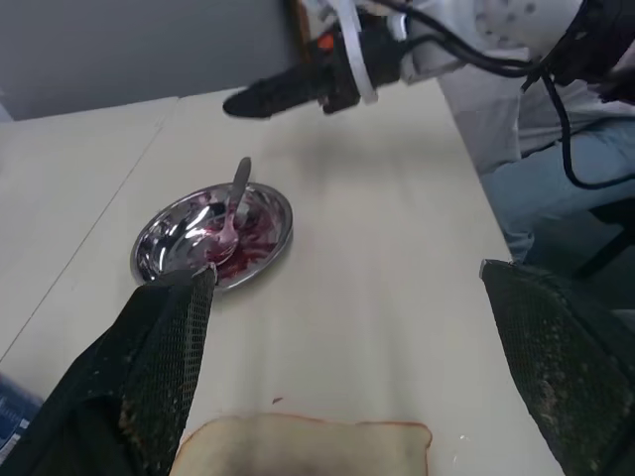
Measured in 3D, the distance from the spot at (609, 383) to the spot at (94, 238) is 43.2cm.
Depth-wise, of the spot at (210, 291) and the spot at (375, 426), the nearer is the spot at (210, 291).
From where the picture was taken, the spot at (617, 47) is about 24.8cm away.
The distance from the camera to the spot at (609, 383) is 5.9cm.
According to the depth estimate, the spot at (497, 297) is 9.4cm from the camera.
